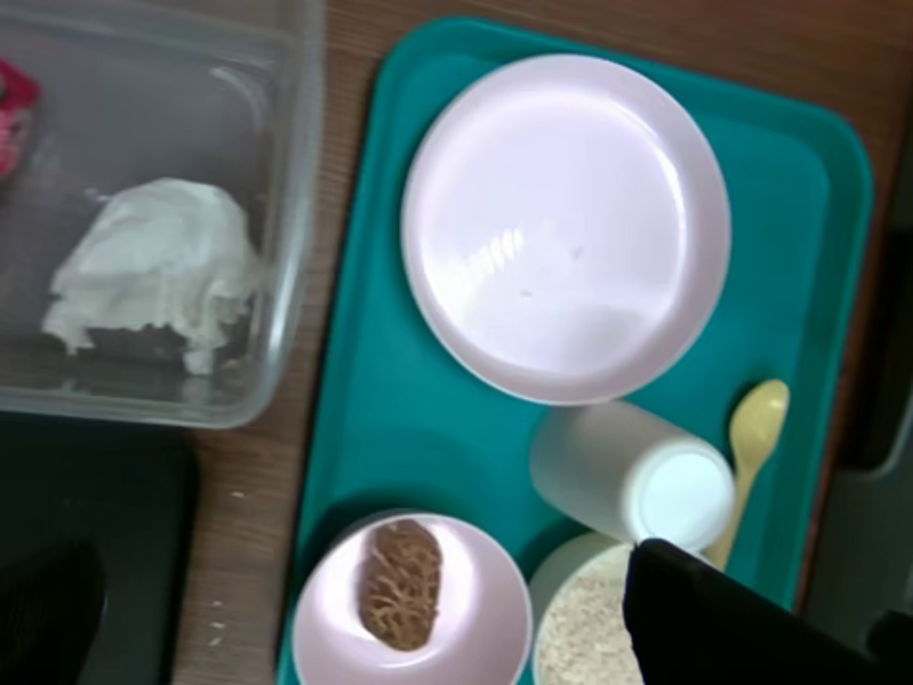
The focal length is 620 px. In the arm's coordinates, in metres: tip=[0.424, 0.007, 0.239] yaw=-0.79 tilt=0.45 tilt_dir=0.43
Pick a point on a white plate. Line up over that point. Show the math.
White plate: pixel (565, 202)
Where the gripper would land: (292, 390)
Error right in the image ≈ 0.153 m
Error up in the image ≈ 0.106 m
Image right, in the arm's axes = (cos(yaw), sin(yaw)) = (cos(-0.79), sin(-0.79)) = (0.704, -0.710)
Image up, in the arm's axes = (-sin(yaw), cos(yaw)) = (0.710, 0.704)
Move = error right * image right + error up * image up = 0.153 * (0.704, -0.710) + 0.106 * (0.710, 0.704) = (0.183, -0.034) m
New position = tip + move = (0.424, 0.007) + (0.183, -0.034) = (0.607, -0.027) m
Length of the move = sqrt(0.183^2 + (-0.034)^2) = 0.186 m
Lined up already (within 0.02 m)? 0.186 >= 0.02, so no
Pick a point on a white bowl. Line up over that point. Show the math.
White bowl: pixel (476, 649)
Where the gripper would land: (292, 390)
Error right in the image ≈ 0.099 m
Error up in the image ≈ -0.139 m
Image right, in the arm's axes = (cos(yaw), sin(yaw)) = (cos(-0.79), sin(-0.79)) = (0.704, -0.710)
Image up, in the arm's axes = (-sin(yaw), cos(yaw)) = (0.710, 0.704)
Move = error right * image right + error up * image up = 0.099 * (0.704, -0.710) + (-0.139) * (0.710, 0.704) = (-0.029, -0.168) m
New position = tip + move = (0.424, 0.007) + (-0.029, -0.168) = (0.395, -0.161) m
Length of the move = sqrt((-0.029)^2 + (-0.168)^2) = 0.170 m
Lined up already (within 0.02 m)? 0.170 >= 0.02, so no
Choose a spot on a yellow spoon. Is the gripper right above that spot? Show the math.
Yellow spoon: pixel (756, 425)
Where the gripper would land: (292, 390)
Error right in the image ≈ 0.274 m
Error up in the image ≈ -0.021 m
Image right, in the arm's axes = (cos(yaw), sin(yaw)) = (cos(-0.79), sin(-0.79)) = (0.704, -0.710)
Image up, in the arm's axes = (-sin(yaw), cos(yaw)) = (0.710, 0.704)
Move = error right * image right + error up * image up = 0.274 * (0.704, -0.710) + (-0.021) * (0.710, 0.704) = (0.178, -0.209) m
New position = tip + move = (0.424, 0.007) + (0.178, -0.209) = (0.602, -0.202) m
Length of the move = sqrt(0.178^2 + (-0.209)^2) = 0.275 m
Lined up (within 0.02 m)? 0.275 >= 0.02, so no
